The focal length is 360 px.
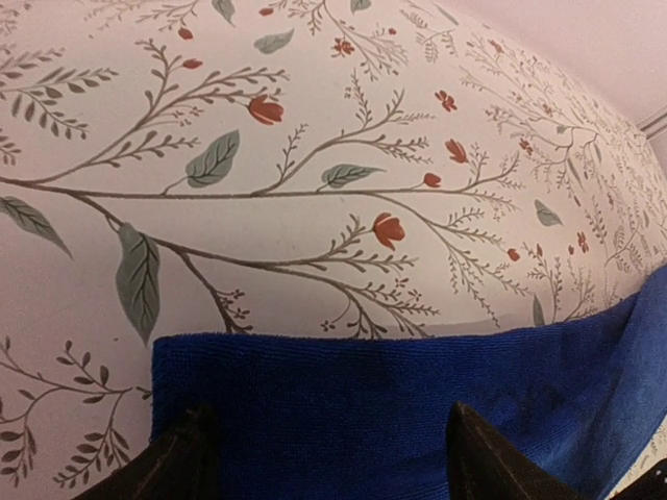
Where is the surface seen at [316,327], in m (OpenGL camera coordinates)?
(-0.005, -0.029, -0.122)

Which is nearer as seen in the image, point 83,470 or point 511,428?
point 83,470

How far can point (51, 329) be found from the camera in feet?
0.285

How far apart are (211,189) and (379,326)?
0.266ft

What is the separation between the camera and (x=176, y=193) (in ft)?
0.388

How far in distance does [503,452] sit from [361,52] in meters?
0.200

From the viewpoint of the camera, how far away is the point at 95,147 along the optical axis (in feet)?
0.365

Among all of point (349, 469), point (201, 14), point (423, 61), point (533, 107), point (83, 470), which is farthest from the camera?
point (533, 107)

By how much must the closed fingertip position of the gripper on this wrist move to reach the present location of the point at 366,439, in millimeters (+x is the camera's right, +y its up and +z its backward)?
(12, -15, -15)

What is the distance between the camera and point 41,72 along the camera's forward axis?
0.109 meters

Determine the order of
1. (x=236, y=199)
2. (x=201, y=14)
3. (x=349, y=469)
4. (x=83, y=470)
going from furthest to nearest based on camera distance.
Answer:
(x=201, y=14) → (x=236, y=199) → (x=349, y=469) → (x=83, y=470)

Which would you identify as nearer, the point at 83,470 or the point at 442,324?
the point at 83,470

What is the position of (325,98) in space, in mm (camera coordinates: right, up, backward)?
(-2, 70, -161)

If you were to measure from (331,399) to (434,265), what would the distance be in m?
0.074

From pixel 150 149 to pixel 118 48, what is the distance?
0.210 feet

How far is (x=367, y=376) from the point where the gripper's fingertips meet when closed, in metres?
0.025

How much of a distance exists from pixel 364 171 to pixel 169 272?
0.091 m

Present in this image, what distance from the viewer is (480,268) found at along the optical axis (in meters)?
0.162

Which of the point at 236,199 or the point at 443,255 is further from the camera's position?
the point at 443,255

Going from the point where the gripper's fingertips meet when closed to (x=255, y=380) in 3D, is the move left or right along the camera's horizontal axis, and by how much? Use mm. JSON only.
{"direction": "left", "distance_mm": 23}

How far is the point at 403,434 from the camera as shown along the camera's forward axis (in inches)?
4.49

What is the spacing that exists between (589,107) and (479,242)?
1.123 ft

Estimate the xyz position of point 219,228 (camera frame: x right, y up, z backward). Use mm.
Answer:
(-39, 6, -121)

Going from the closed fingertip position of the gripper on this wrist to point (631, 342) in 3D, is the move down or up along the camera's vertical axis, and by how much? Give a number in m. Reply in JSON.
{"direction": "down", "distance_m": 0.019}

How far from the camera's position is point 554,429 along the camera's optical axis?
0.137 m

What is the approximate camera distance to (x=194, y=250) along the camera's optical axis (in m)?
0.115

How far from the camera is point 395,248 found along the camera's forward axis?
0.478ft
